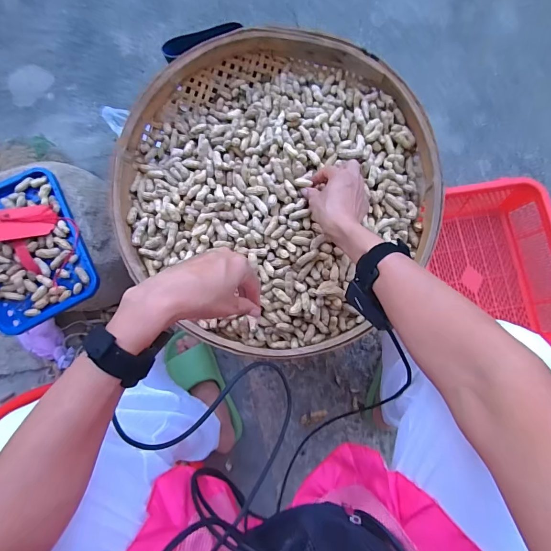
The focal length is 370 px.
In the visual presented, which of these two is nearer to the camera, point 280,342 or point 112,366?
point 112,366

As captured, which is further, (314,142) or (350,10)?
(350,10)

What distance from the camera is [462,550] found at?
12.97 inches

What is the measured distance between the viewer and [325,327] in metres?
0.558

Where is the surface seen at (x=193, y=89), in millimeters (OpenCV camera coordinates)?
(-145, -329, 648)

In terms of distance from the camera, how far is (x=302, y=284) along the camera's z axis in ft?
1.775

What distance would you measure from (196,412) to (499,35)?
1400 mm

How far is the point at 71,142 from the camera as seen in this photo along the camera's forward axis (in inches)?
38.88

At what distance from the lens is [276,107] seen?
24.63 inches

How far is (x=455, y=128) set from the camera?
102.5 centimetres

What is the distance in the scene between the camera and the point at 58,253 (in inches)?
23.99

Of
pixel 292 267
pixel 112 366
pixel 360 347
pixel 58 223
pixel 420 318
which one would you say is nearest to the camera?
pixel 112 366

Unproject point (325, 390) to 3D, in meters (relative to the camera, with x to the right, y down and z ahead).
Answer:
(0.108, 0.244, 0.783)

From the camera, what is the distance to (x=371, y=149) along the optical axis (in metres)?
0.600

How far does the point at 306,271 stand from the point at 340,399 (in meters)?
0.363

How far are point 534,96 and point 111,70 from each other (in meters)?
1.240

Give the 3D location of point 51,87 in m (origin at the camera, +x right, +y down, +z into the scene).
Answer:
(-0.617, -0.519, 1.012)

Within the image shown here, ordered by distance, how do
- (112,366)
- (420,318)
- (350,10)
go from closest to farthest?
(112,366) < (420,318) < (350,10)

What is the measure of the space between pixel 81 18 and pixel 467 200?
121.8 cm

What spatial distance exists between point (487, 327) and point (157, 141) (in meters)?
0.580

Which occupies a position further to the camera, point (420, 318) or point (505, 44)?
point (505, 44)

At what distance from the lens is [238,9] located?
111.4 cm

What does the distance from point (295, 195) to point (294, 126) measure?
0.429 feet
